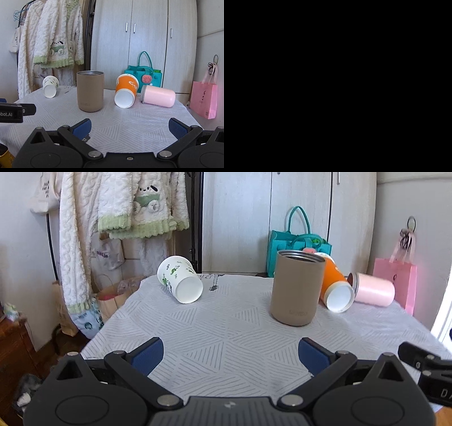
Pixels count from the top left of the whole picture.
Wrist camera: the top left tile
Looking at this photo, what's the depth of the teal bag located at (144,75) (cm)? 90.0
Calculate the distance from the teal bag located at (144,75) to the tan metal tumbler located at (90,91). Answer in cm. 65.8
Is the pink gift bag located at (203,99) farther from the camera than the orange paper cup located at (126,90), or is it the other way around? pink gift bag
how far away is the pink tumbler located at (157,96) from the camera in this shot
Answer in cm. 38.1
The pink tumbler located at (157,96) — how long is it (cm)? 11.6
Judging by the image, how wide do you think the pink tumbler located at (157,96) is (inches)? 2.4
